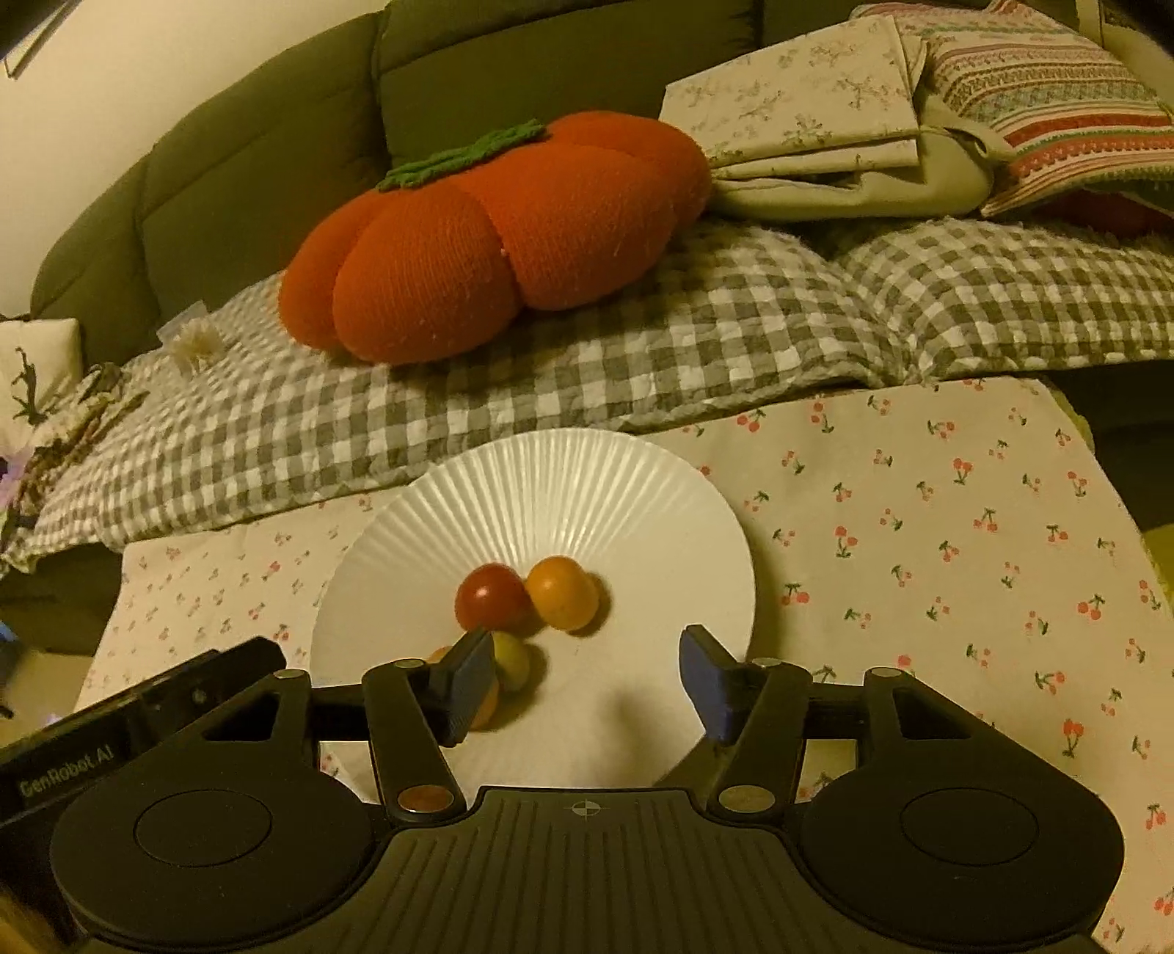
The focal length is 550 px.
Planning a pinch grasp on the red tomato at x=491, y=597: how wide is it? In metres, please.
0.03 m
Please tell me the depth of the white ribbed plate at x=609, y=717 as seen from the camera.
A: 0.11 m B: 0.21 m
B
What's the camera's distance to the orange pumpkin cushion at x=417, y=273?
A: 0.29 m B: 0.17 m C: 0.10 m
A
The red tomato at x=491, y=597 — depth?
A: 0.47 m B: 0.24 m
B
